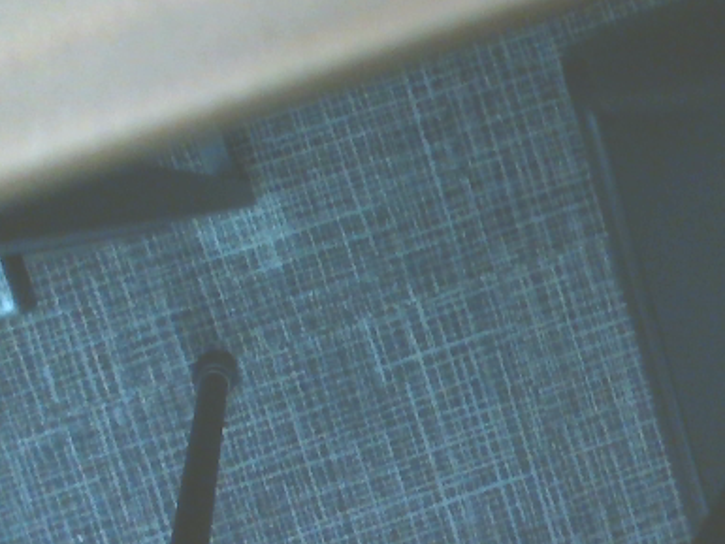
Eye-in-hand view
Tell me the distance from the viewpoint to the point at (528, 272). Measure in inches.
Close to 33.4 inches.
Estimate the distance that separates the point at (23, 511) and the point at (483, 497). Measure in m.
About 0.337 metres, straight-line.
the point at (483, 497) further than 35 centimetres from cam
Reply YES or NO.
YES.
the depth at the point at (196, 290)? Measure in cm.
About 84.8 centimetres from the camera.
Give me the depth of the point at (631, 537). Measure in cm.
It's 86.9 centimetres away.
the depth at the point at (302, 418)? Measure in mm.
About 857 millimetres from the camera.
